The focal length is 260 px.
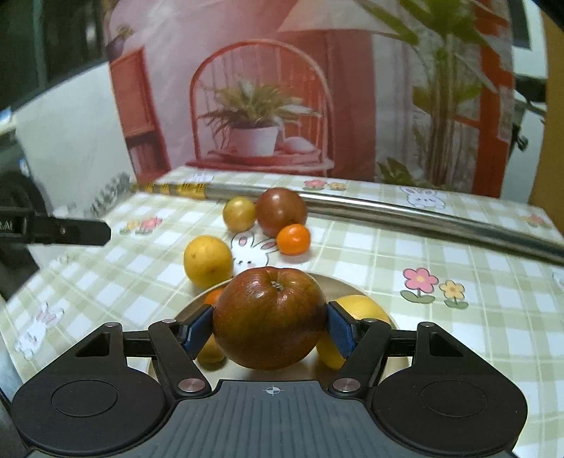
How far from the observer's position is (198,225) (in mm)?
405

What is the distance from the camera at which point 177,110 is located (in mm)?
711

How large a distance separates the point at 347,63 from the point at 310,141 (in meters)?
0.241

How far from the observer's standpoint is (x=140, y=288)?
309 millimetres

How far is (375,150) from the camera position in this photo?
2.048ft

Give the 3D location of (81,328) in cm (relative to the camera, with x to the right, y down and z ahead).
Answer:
(-24.1, 10.6, 25.8)

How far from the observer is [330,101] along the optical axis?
1.912ft

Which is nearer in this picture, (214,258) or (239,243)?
(214,258)

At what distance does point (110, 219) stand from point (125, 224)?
0.215ft

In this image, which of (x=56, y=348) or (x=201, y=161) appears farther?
(x=201, y=161)

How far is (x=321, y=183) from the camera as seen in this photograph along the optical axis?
0.490 metres

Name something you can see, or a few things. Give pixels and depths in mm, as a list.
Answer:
- large yellow fruit (360,307): 161 mm
- red apple (269,317): 114 mm
- bowl (338,281): 234 mm

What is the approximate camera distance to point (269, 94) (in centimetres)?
61.7

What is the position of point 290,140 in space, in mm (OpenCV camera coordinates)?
(51, -290, 683)

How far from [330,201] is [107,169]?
4.117 ft

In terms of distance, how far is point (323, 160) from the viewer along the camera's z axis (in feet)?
2.265

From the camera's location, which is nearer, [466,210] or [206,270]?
[206,270]

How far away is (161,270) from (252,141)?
51.8 centimetres
